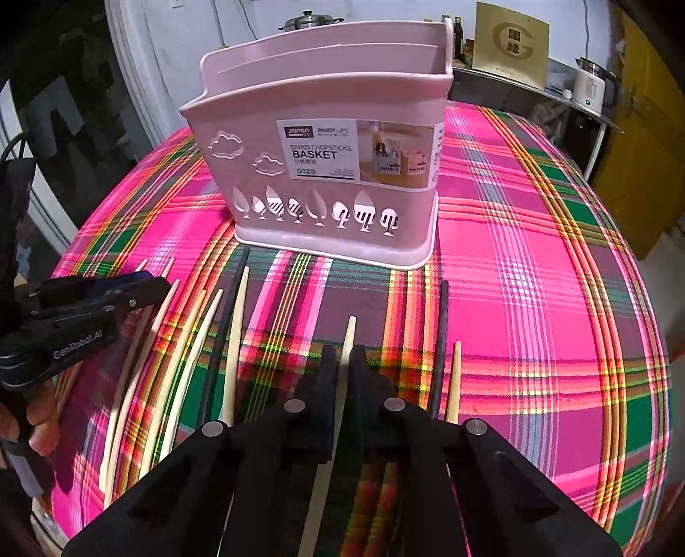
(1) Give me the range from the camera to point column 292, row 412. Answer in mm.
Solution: 74
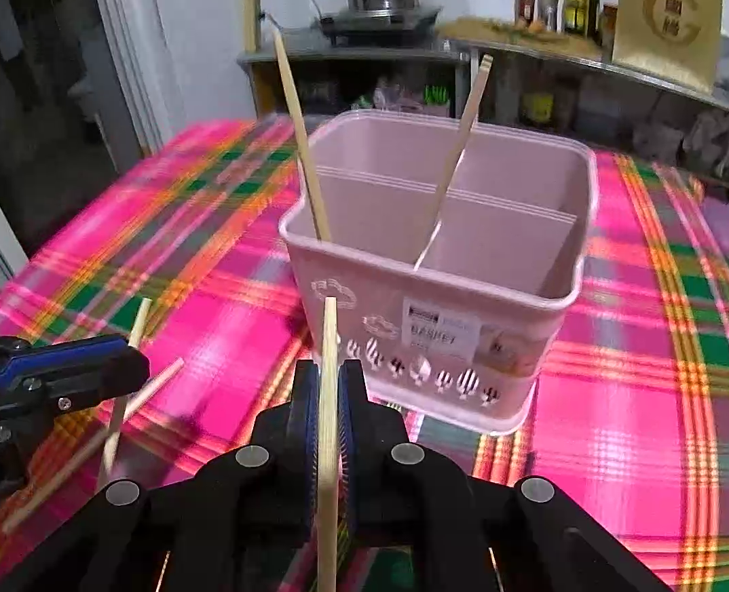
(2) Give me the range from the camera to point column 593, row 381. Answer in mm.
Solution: 247
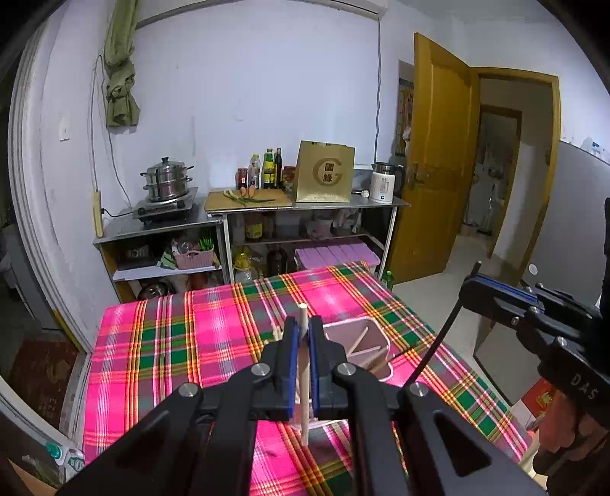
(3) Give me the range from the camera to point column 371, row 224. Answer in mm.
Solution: 1704
